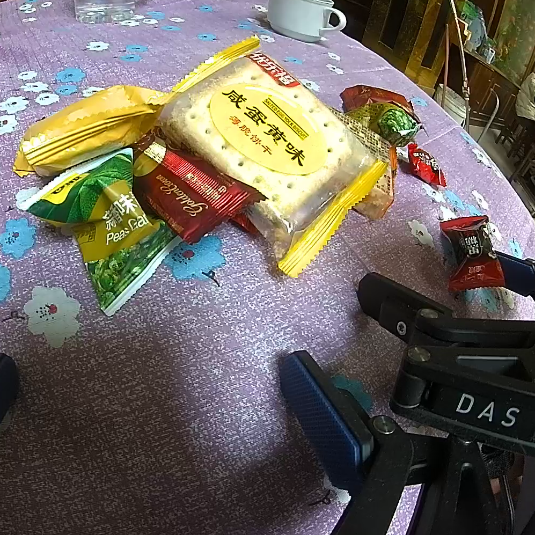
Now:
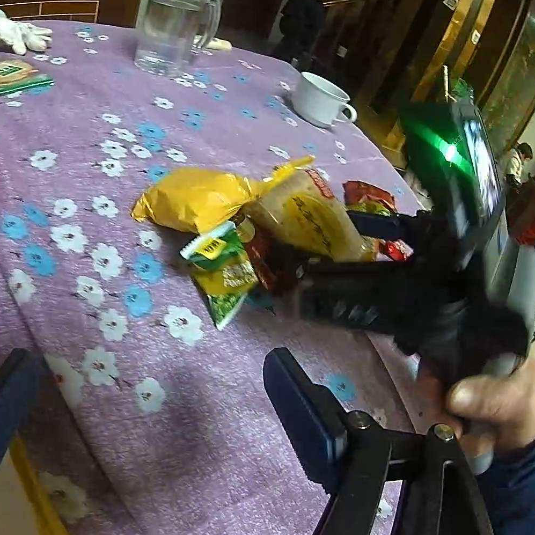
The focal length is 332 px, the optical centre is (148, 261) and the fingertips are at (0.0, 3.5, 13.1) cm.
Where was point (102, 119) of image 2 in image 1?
[16, 79]
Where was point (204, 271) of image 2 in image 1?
[69, 226]
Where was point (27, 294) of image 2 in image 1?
out of view
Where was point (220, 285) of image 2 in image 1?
[102, 244]
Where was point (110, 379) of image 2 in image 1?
out of view
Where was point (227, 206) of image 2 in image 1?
[107, 123]
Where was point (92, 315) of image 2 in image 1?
out of view
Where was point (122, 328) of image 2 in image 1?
out of view
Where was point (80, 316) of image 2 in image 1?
out of view
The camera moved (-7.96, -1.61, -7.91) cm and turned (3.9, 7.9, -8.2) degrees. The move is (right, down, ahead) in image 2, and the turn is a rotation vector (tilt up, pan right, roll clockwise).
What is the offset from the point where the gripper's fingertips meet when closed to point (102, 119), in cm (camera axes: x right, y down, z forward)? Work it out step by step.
In image 1: (16, 79)
Lens distortion: too large to triangulate
Estimated depth ≈ 31.5 cm
Right of the camera ≈ -4.7 cm
Down from the camera ≈ -14.5 cm
From the fingertips = (right, down, depth) − fingertips = (-4.7, -14.5, 31.5) − (0.0, 3.5, 13.1) = (-4.7, -18.0, 18.4) cm
Between the fingers? no
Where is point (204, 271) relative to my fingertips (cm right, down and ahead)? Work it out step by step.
In image 1: (69, 226)
Lens distortion: small
With the camera's turn undone = (69, 226) rotated by (-3.9, -7.9, 8.2) degrees = (24, 233)
Shift in x = 24 − 204 = -180 px
Pixels from centre = 24 − 148 = -124 px
Depth = (focal length × move right − pixels from centre × move ahead) ÷ shift = (332 × (-7.96) − (-124) × (-7.91)) ÷ (-180) = (-2642.72 − 980.84) ÷ (-180) = -3623.56 ÷ (-180) = 20.1 cm
Right of the camera = (x − centre x) × depth ÷ focal length = (204 − 148) × 20.1 ÷ 332 = 3.4 cm
Down from the camera = (y − centre y) × depth ÷ focal length = (271 − 261) × 20.1 ÷ 332 = 0.6 cm
From the fingertips = (right, down, depth) − fingertips = (3.4, 0.6, 20.1) − (0.0, 3.5, 13.1) = (3.4, -2.9, 7.0) cm
Between the fingers? no
